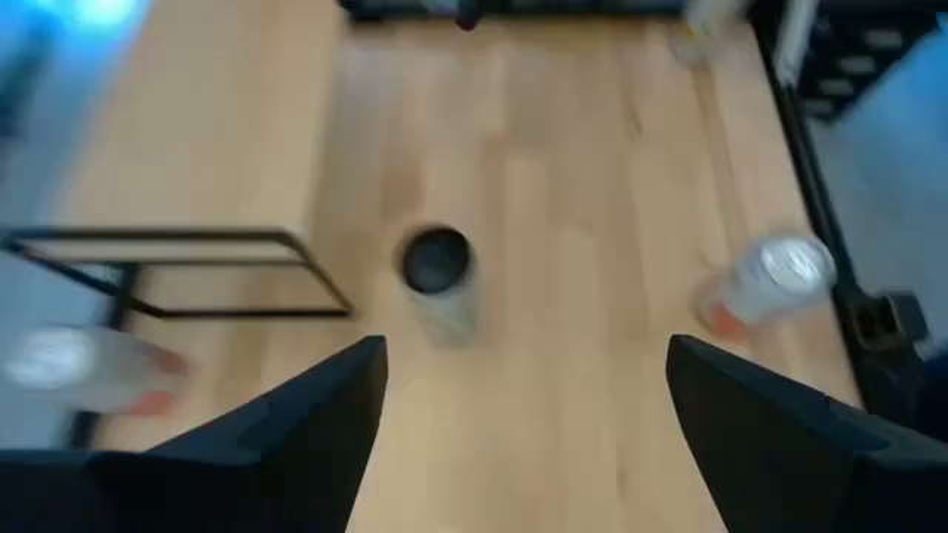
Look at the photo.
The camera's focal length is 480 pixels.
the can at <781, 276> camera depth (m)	0.362
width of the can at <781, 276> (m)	0.058
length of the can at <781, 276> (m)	0.125
